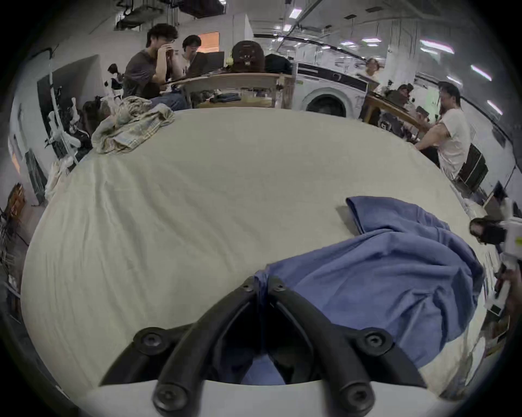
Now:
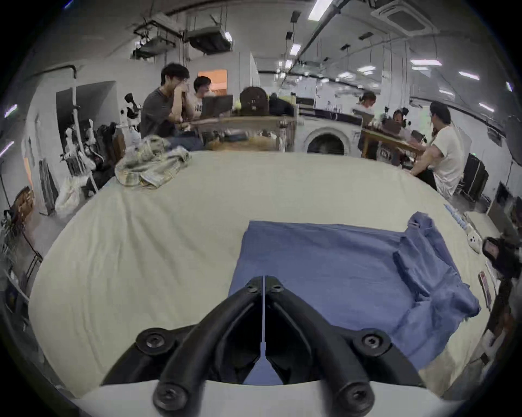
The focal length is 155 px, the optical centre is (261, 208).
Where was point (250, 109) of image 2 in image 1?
[243, 65]
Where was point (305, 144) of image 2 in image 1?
[304, 103]
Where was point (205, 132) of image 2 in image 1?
[193, 93]
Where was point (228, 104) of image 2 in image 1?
[219, 61]
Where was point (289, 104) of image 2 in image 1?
[287, 60]
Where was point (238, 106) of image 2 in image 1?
[230, 62]
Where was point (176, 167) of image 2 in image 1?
[154, 126]
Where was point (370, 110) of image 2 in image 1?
[374, 78]
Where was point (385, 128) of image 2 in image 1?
[390, 99]
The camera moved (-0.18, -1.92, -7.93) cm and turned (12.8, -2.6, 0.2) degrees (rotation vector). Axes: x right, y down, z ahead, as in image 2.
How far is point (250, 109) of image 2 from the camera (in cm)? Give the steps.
In image 1: (243, 65)
Lens distortion: too large to triangulate
Depth by eye: about 100.9 cm
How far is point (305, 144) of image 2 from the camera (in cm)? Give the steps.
In image 1: (304, 103)
Lens distortion: too large to triangulate
Depth by eye: about 116.2 cm
